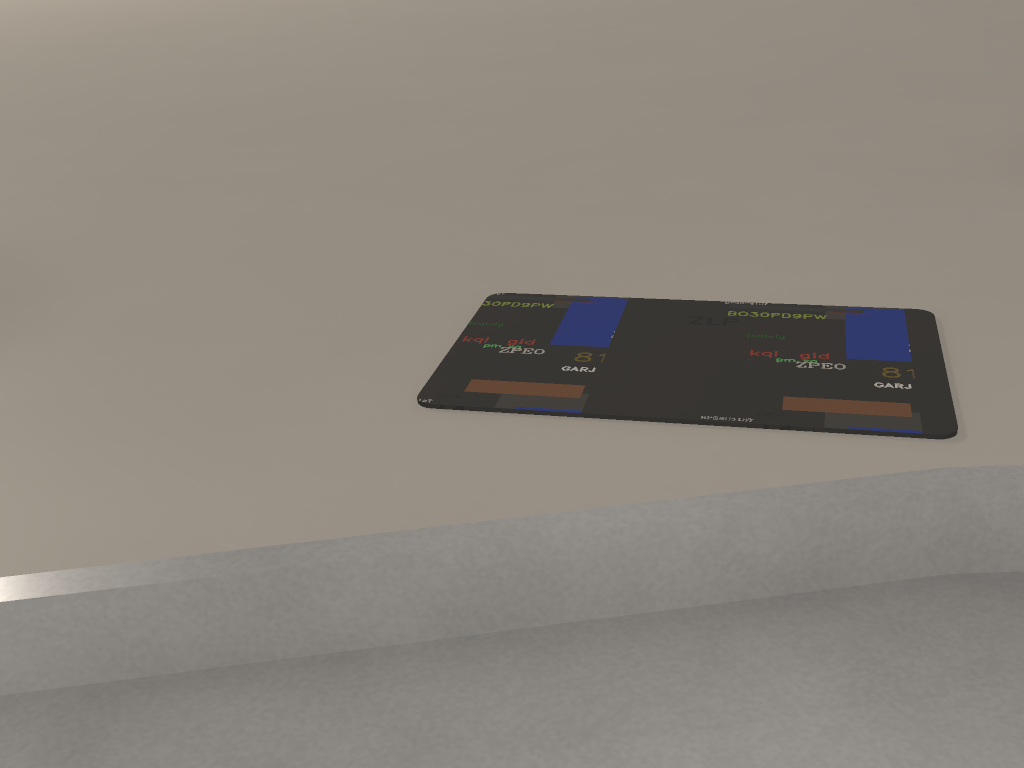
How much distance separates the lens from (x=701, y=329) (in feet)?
0.758

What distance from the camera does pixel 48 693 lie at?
0.136 meters

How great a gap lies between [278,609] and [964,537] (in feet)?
0.263

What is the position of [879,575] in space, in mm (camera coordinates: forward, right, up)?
(148, 44, -23)

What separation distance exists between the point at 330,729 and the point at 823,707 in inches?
2.00

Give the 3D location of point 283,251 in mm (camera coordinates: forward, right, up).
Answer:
(288, -53, 31)

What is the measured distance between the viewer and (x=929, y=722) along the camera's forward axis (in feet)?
0.412

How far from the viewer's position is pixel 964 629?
14.0 cm

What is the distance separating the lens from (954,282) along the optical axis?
0.251 m

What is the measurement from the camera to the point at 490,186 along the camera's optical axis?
0.333m

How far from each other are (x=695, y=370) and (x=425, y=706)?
0.099 metres

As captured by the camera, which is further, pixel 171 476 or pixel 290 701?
pixel 171 476

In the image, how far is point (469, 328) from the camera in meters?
0.236

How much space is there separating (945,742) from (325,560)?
6.6 centimetres

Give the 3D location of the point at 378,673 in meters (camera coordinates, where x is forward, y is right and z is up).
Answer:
(0.137, -0.015, -0.032)

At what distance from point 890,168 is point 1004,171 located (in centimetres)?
2.9

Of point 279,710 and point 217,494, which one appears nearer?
point 279,710

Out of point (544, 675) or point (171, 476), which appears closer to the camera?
point (544, 675)

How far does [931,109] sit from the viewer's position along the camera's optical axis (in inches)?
15.62

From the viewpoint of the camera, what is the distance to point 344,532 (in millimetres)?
171

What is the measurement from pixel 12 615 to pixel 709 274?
0.167m
